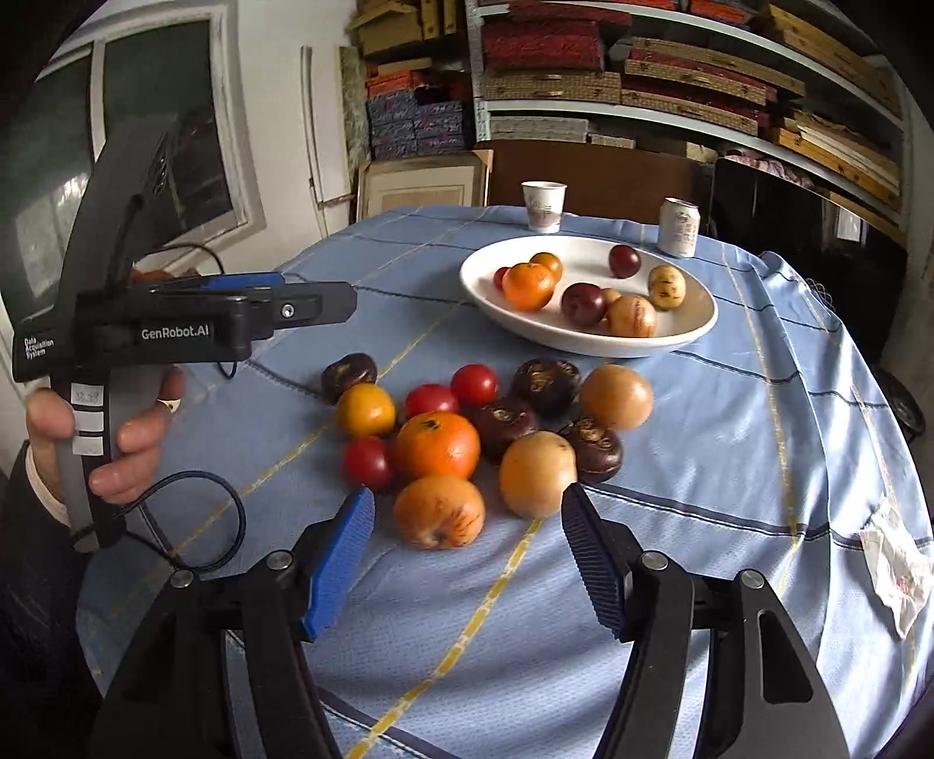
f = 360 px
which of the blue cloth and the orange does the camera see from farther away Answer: The orange
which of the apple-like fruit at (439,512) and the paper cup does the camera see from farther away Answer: The paper cup
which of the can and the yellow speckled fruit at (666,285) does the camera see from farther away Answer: The can
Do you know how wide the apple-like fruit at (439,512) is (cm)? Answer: 4.1 centimetres
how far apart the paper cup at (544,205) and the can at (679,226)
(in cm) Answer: 21.9 centimetres
